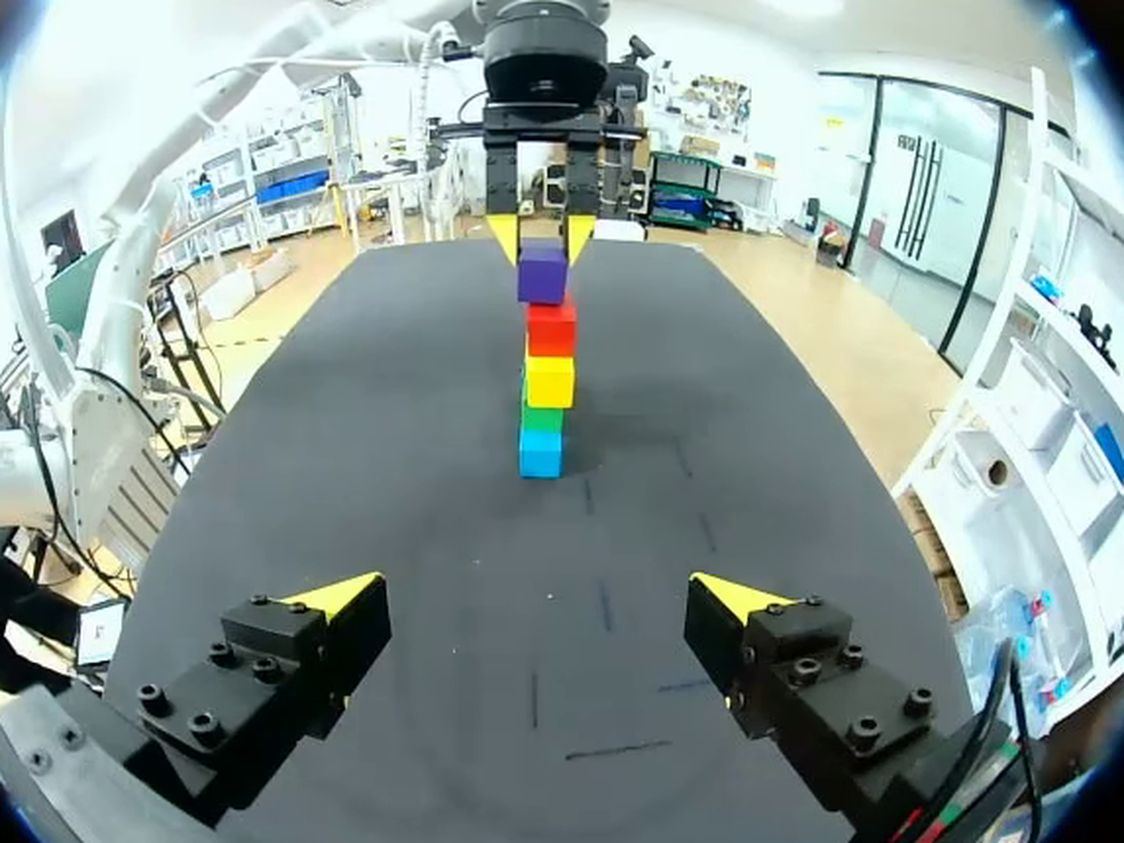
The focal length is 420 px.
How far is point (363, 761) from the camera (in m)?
0.157
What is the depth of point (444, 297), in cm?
54.4
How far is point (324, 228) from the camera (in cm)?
378.5
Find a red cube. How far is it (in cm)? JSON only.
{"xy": [550, 322], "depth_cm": 25.8}
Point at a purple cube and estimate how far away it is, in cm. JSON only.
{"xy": [542, 261], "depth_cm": 24.2}
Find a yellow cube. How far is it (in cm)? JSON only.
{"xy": [550, 375], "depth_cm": 26.6}
